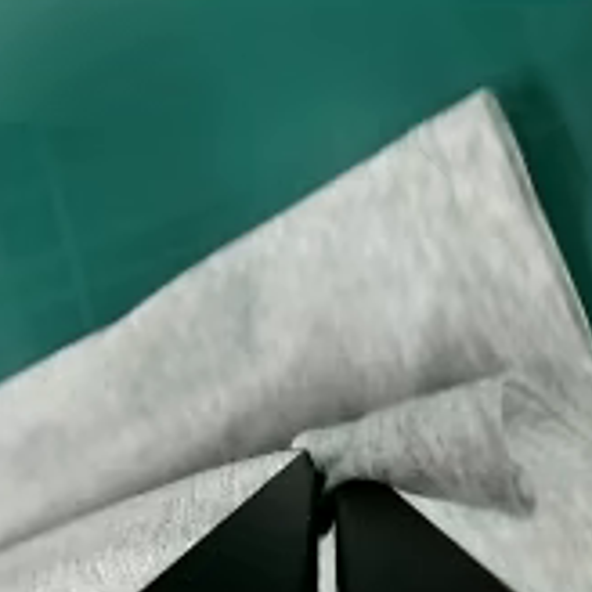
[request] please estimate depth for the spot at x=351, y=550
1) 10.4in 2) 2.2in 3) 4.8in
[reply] 3
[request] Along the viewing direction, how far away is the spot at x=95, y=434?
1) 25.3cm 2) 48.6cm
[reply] 1
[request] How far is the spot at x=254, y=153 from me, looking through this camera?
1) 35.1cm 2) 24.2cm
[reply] 2
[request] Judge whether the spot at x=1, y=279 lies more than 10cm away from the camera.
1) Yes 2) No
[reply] 1
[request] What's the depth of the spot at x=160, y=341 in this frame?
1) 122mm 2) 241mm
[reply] 2
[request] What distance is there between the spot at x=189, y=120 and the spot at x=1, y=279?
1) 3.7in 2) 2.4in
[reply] 1
